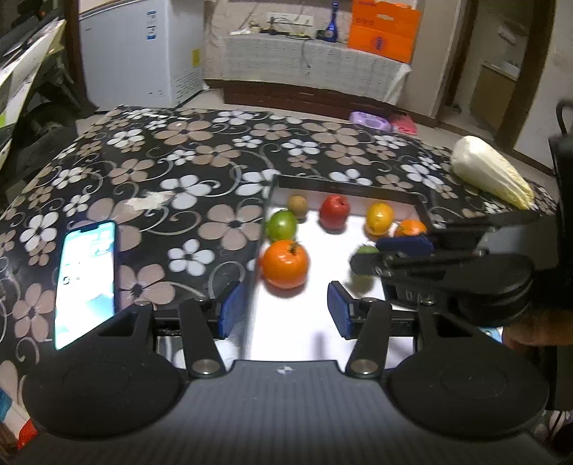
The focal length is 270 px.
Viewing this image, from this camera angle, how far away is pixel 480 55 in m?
2.119

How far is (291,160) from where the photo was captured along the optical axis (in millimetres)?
387

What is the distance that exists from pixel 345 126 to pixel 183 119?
0.325m

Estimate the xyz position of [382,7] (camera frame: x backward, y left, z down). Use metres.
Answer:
(-1.074, -0.567, -1.314)

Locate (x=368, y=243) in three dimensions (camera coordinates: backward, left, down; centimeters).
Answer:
(-28.1, -8.9, 1.2)

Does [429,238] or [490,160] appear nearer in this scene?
[429,238]

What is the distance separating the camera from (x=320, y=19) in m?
1.499

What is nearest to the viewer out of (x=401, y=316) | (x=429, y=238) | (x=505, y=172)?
(x=401, y=316)

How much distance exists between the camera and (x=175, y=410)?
4.4 centimetres

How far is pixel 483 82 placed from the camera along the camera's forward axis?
2.268m

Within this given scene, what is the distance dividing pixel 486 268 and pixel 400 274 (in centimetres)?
5.3

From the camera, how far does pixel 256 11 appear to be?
150.1 cm

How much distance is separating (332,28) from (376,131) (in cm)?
151.8

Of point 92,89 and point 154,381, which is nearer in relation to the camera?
point 154,381

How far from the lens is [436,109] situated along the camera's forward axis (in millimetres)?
1832

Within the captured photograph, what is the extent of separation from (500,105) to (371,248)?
329.2 centimetres

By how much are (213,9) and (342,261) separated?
2.238 metres

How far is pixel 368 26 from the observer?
47.39 inches

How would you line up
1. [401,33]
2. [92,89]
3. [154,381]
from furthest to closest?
1. [92,89]
2. [401,33]
3. [154,381]

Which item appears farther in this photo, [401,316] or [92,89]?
[92,89]

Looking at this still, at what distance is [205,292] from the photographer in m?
0.224

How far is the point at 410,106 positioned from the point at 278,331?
2251 mm

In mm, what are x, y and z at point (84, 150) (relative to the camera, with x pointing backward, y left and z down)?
(-371, 370, -147)
